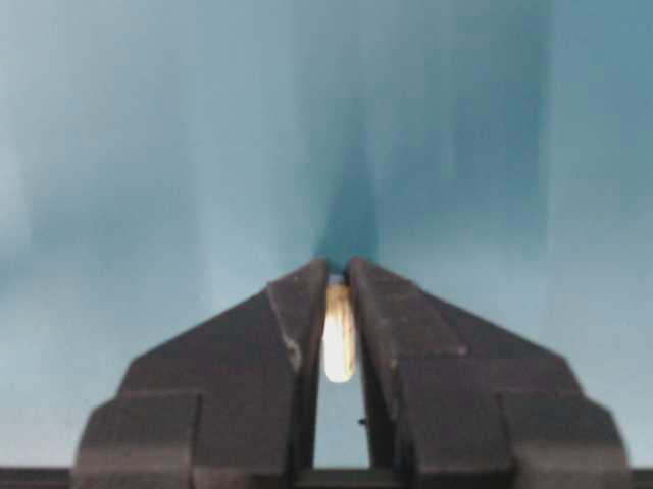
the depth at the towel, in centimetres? The camera can't see the towel from here.
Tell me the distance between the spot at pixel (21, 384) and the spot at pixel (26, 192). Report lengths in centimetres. approx 4.9cm
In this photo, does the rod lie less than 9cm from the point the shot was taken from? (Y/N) N.
